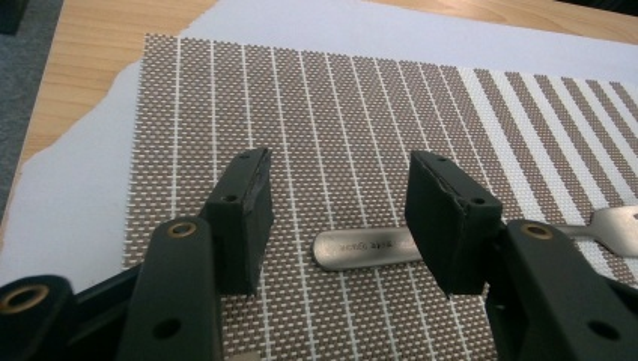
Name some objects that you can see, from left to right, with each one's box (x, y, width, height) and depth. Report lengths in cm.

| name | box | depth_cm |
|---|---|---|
| white paper sheet | [0, 0, 638, 290] | 9.3 |
| brown woven placemat | [125, 36, 513, 323] | 13.4 |

